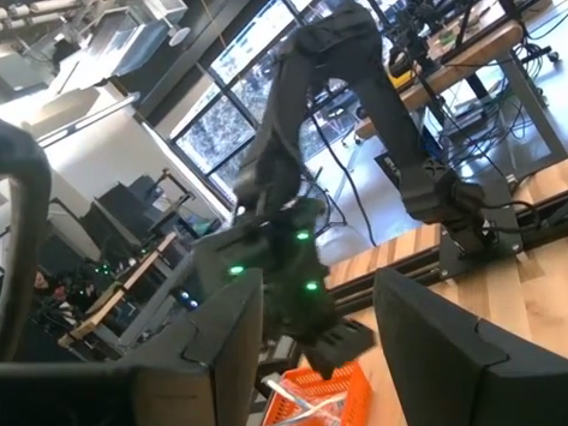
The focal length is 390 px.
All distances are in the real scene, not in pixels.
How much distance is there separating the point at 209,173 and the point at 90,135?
4.915ft

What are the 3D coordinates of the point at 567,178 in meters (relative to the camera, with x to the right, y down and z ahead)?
(0.446, -0.055, 0.601)

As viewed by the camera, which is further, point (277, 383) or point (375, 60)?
point (277, 383)

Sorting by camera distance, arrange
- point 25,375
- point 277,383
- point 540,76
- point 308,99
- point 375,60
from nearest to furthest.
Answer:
1. point 25,375
2. point 308,99
3. point 375,60
4. point 277,383
5. point 540,76

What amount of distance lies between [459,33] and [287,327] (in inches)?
71.46

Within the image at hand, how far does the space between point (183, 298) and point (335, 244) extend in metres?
1.58

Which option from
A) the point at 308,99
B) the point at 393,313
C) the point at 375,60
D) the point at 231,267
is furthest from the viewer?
the point at 375,60

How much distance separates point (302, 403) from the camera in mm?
565

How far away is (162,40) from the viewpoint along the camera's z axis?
181.41 inches

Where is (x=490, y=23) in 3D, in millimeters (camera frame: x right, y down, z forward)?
(902, -828, 1677)

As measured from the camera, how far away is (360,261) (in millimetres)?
851

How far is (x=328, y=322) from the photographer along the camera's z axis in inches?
16.63

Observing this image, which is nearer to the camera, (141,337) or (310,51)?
(310,51)

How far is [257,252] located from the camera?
0.39 metres

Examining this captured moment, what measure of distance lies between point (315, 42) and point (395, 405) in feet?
1.55

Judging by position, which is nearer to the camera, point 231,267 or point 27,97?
point 231,267

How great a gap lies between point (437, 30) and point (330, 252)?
176.4 cm

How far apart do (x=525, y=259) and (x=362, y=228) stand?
2600 mm

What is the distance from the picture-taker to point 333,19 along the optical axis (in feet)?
1.64

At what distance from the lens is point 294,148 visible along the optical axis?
1.393 feet

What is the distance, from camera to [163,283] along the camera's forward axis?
148.03 inches

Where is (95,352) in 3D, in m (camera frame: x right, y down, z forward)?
(-1.734, 1.282, 3.568)

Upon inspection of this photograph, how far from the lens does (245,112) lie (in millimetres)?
4881
